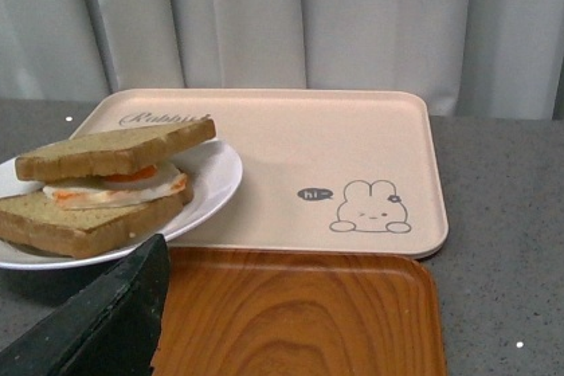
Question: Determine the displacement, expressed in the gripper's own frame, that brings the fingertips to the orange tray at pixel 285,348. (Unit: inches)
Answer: The fingertips will meet the orange tray at pixel 285,348 after a gripper-frame move of 1.6 inches to the left, 9.1 inches down and 6.1 inches forward.

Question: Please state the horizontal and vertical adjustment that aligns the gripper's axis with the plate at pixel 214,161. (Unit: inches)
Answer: To center the plate at pixel 214,161 on the tool axis, the gripper moves 4.8 inches to the left and 8.1 inches down.

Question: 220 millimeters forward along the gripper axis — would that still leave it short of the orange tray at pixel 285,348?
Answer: no

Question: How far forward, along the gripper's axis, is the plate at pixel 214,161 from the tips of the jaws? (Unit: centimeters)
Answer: Approx. 33.7 centimeters.

